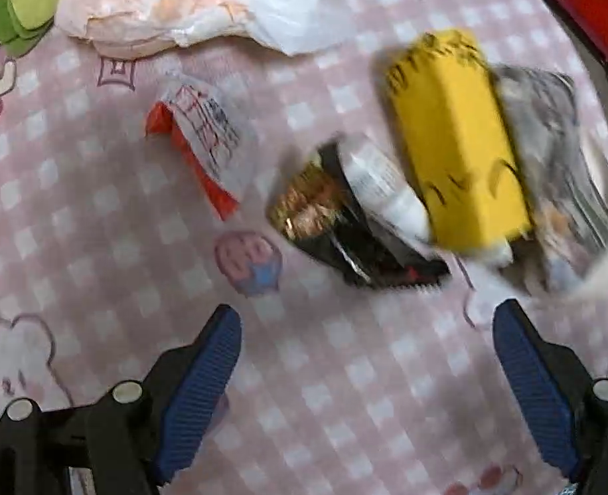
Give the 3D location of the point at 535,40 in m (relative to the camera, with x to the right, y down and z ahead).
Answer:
(0.144, -0.130, 0.204)

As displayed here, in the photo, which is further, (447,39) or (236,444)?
(236,444)

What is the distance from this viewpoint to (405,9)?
0.189 m

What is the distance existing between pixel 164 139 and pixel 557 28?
0.838 ft

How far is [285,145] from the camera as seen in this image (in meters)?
0.181

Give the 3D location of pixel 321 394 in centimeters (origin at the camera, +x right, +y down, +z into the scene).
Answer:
(0.7, 7.0, 18.6)

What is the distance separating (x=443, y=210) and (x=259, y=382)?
0.369 feet

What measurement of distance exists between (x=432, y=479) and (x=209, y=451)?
4.80 inches

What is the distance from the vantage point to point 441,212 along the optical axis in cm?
16.6

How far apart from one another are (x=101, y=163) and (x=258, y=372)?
0.385 feet

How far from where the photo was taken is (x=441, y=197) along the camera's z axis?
0.534 ft

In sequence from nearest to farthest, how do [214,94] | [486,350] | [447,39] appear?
[447,39] < [214,94] < [486,350]

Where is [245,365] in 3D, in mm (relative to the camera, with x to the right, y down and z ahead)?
(-27, 53, 180)

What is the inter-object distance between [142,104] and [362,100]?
105mm

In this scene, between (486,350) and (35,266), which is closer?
(35,266)

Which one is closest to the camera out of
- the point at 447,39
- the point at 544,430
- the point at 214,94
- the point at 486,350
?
the point at 544,430

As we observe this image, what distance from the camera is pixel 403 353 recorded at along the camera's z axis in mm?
193

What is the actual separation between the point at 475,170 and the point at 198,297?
127 mm

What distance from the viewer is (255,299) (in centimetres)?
18.0

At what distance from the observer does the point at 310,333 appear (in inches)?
7.27

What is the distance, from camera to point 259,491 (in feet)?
0.595

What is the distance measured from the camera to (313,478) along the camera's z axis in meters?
0.186

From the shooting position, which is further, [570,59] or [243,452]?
[570,59]
